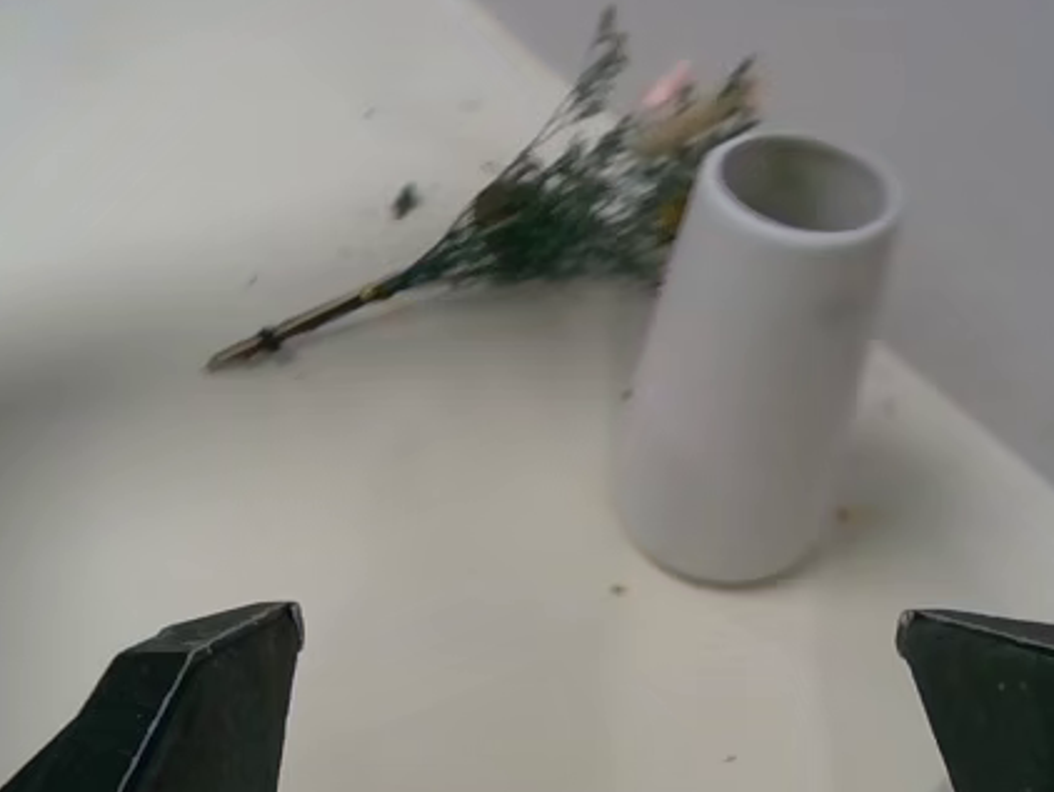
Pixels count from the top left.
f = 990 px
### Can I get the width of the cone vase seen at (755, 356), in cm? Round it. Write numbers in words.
Seven centimetres

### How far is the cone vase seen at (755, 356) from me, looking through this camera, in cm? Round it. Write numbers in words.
Thirty centimetres

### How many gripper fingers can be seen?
Two

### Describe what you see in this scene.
A plain white vase that narrows towards the top stands on a pale surface near its edge. Behind it lies a bunch of dark green sprigs with some pink and yellowish parts, and small dark bits are scattered around. Two dark gripper fingers show at the bottom corners.

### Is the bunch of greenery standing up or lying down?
It is lying on its side on the pale surface.

